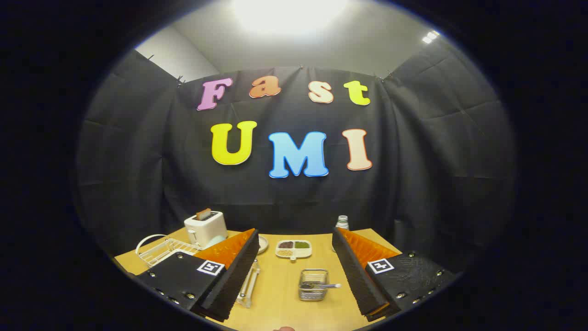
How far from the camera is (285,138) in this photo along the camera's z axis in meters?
0.86

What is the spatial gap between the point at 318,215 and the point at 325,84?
1.02m

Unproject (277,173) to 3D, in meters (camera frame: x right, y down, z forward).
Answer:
(-0.120, 0.010, 0.841)

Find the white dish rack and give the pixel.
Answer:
(158, 250)

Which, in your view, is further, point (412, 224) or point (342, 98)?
point (342, 98)

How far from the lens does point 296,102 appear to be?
34.76 inches

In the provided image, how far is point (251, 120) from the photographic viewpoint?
2.808ft

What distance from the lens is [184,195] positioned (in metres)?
0.78

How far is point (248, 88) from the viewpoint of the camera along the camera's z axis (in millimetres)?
874

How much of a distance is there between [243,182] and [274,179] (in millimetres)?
187

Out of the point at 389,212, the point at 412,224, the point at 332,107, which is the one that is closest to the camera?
the point at 412,224

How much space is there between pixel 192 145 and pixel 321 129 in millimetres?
856

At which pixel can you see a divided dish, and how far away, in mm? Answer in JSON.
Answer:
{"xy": [294, 249], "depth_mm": 547}

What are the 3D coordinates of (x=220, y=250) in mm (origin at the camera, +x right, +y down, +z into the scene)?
(-60, 70, 90)

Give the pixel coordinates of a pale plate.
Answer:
(262, 243)

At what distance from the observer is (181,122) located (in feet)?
2.67

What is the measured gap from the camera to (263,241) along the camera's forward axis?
61.1cm

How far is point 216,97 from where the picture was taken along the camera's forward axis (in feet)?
2.81

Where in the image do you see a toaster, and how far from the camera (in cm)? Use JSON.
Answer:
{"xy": [206, 228], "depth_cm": 47.3}

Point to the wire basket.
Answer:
(313, 285)

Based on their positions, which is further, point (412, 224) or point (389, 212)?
point (389, 212)

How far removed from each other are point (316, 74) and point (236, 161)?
926mm

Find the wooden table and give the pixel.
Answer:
(275,303)
